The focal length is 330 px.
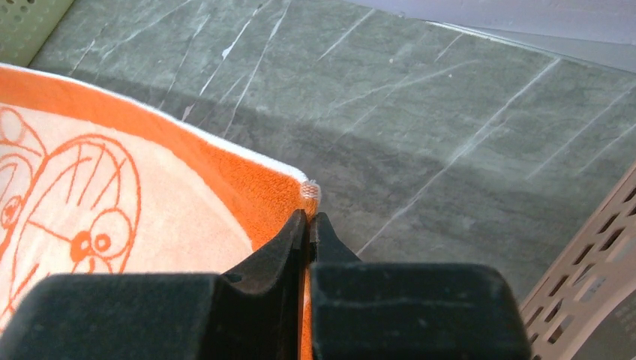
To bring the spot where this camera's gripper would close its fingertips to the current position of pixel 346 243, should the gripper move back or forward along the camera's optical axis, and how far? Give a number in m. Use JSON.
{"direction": "forward", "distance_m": 0.086}

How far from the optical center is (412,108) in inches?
9.77

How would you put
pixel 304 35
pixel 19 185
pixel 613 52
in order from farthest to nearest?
pixel 19 185
pixel 304 35
pixel 613 52

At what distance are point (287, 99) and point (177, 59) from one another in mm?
158

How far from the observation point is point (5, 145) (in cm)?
40.9

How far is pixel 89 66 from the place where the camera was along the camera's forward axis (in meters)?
0.411

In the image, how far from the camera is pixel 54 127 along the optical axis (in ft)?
1.259

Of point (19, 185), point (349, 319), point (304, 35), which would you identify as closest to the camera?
point (349, 319)

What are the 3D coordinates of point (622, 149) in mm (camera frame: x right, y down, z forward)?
(180, -17, 195)

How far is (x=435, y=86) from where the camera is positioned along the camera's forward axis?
0.247 metres

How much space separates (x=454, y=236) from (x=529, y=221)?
0.148ft

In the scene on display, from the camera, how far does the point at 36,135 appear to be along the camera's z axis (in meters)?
0.393

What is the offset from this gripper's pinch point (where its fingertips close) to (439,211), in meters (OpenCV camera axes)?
(0.084, 0.004, 0.071)

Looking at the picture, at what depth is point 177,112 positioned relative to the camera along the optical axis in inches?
13.09

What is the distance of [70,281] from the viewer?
3.4 cm

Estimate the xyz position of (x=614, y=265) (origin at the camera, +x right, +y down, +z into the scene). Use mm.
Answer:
(113, 34, 125)

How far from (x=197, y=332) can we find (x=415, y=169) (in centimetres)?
21.8

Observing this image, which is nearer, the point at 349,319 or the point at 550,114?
the point at 349,319

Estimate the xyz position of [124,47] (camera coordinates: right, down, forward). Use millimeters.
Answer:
(-246, -161, 397)

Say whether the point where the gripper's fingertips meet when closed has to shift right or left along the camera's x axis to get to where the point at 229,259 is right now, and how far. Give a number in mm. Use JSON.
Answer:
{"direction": "left", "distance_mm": 70}

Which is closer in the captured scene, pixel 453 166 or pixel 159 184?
pixel 453 166

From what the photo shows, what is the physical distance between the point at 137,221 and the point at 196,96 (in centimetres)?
13.5

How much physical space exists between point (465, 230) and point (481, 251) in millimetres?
16

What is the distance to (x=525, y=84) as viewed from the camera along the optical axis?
0.225 metres

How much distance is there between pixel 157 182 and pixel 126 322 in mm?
314

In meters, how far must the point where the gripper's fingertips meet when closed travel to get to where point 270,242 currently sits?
0.048

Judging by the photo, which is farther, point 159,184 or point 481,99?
point 159,184
